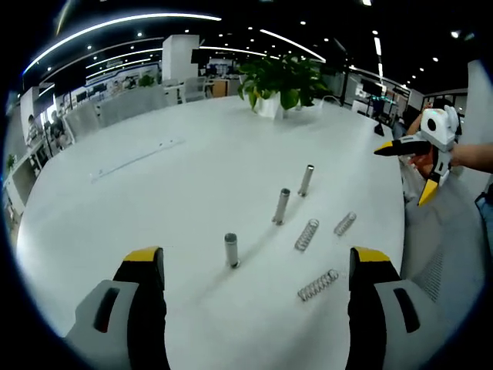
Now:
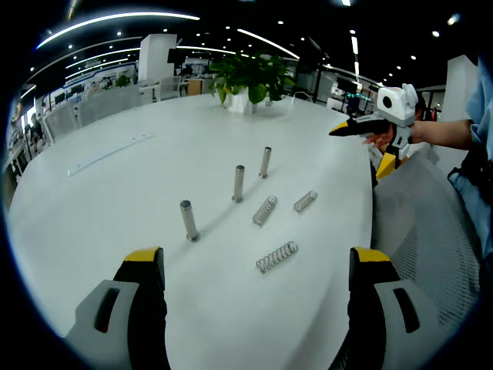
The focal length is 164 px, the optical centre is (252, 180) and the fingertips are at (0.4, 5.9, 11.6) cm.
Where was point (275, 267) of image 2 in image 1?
[316, 295]
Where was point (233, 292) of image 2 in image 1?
[273, 321]
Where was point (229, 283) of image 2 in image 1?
[270, 312]
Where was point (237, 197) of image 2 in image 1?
[278, 220]
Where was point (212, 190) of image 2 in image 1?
[250, 210]
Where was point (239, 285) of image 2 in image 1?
[281, 314]
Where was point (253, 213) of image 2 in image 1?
[295, 237]
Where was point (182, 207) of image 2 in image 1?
[227, 241]
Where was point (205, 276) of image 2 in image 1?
[246, 305]
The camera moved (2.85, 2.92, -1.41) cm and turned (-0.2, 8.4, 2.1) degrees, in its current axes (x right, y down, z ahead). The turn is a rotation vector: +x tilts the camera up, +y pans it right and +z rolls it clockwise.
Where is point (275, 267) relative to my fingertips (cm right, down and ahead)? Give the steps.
Match in image 1: (316, 295)
Lens distortion: too large to triangulate
Estimated depth ~ 16.5 cm
Right of the camera ~ 2.5 cm
Down from the camera ~ 9.8 cm
Offset = (right, down, depth) - fingertips = (2.5, 9.8, 16.5) - (0.4, 5.9, 11.6) = (2.1, 3.9, 4.9) cm
Between the fingers? no
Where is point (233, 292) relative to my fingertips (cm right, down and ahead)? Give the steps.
Match in image 1: (273, 321)
Lens distortion: too large to triangulate
Estimated depth ~ 13.6 cm
Right of the camera ~ -2.0 cm
Down from the camera ~ 11.3 cm
Offset = (right, down, depth) - fingertips = (-2.0, 11.3, 13.6) - (0.4, 5.9, 11.6) = (-2.4, 5.4, 2.0) cm
Between the fingers? no
